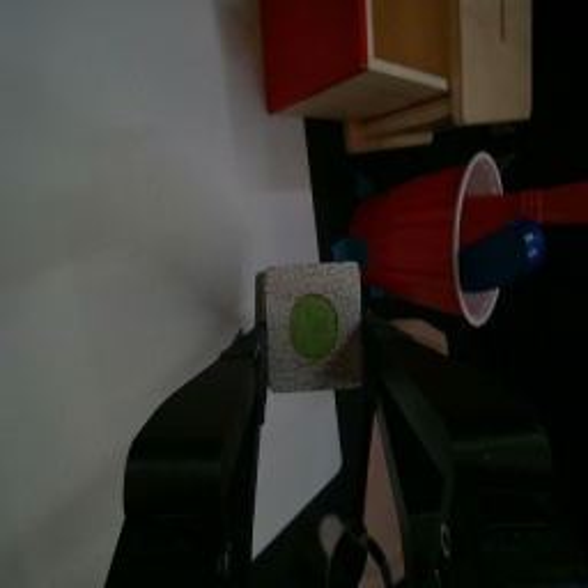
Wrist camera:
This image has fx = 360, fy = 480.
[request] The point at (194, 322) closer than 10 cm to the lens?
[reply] no
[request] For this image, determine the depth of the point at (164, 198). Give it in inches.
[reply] Somewhere near 8.6 in.
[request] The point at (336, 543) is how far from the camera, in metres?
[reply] The depth is 0.308 m.
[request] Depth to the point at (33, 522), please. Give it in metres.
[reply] Maybe 0.179 m.
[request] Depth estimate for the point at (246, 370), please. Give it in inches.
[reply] The camera is 4.0 in from the point at (246, 370).
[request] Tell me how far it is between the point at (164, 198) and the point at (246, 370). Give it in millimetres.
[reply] 146 mm or so.
